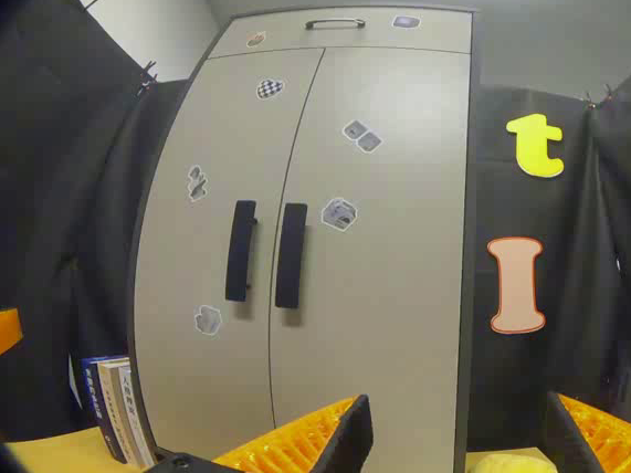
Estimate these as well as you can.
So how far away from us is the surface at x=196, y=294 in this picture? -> 508 mm
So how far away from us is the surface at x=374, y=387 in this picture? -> 415 mm
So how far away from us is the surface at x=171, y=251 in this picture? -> 536 mm
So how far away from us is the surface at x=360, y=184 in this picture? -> 474 mm
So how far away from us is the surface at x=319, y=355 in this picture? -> 441 mm
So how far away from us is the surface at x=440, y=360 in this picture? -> 398 mm
